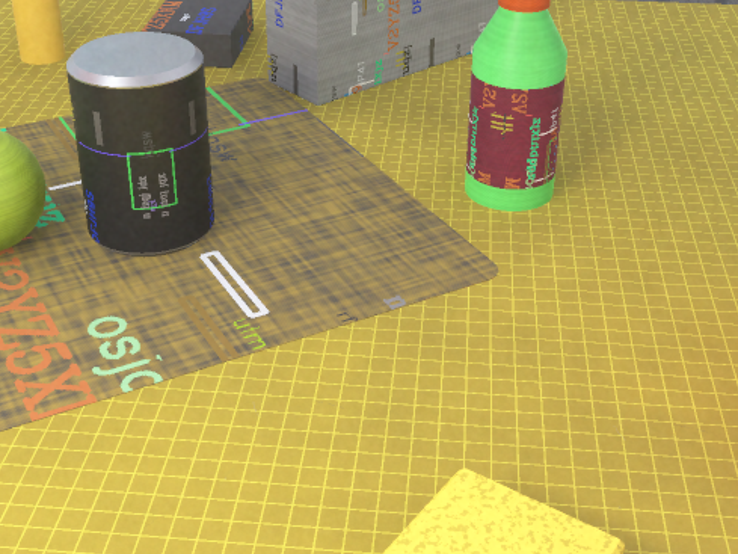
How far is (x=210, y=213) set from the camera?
66.4 cm

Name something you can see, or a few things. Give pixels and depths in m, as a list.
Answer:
- bottle [516, 100]: 0.660 m
- cylinder [35, 2]: 0.863 m
- box [207, 24]: 0.888 m
- can [142, 142]: 0.607 m

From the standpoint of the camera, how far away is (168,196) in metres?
0.629

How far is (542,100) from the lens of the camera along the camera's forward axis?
663 mm

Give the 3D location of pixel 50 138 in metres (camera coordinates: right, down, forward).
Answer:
(-0.218, -0.095, 0.779)

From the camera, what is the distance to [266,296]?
61.7 cm

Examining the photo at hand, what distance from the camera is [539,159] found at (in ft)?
2.245

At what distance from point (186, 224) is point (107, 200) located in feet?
0.150

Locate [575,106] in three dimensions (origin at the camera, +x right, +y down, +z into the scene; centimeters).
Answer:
(15.0, -12.4, 83.2)

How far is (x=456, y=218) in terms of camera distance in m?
0.692

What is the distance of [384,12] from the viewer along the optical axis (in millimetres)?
831

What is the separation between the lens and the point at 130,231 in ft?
2.088
